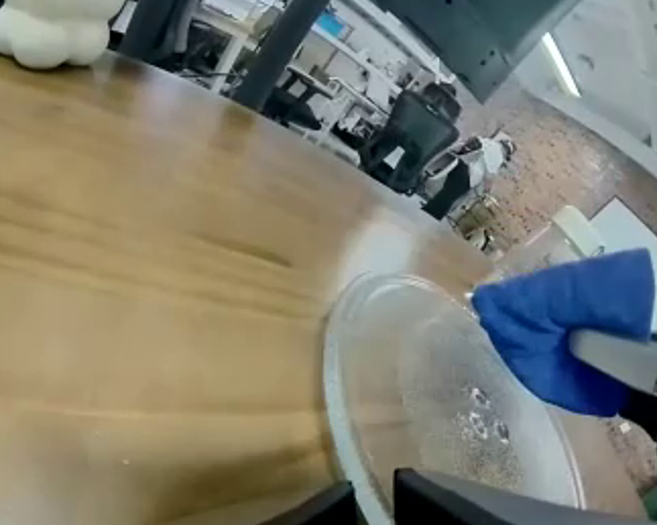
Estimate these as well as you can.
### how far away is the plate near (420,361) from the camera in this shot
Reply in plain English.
It's roughly 0.17 m from the lens.

